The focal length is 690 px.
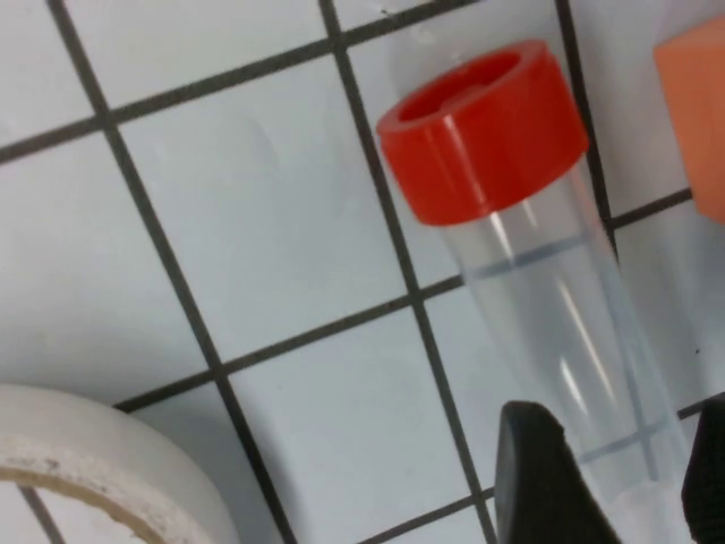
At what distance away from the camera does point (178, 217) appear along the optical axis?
0.128 meters

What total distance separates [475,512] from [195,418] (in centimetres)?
6.9

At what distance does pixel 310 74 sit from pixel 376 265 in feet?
0.128

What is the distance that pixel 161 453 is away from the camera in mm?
127

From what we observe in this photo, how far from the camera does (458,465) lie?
0.516ft

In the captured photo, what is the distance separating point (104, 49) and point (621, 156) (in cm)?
10.1

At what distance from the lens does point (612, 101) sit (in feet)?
0.456

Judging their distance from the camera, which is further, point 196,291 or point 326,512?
point 326,512

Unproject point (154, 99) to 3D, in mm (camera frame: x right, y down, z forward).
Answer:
(-37, -32, 122)

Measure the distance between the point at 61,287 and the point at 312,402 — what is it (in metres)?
0.054

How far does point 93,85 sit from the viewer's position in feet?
0.392

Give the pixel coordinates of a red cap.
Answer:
(482,129)

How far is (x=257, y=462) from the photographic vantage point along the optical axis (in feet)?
0.481

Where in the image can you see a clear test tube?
[544,283]

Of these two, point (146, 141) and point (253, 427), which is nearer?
point (146, 141)

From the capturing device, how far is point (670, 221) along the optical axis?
0.150m

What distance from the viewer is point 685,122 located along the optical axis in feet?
0.458

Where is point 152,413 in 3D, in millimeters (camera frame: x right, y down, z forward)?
(-42, 27, 138)
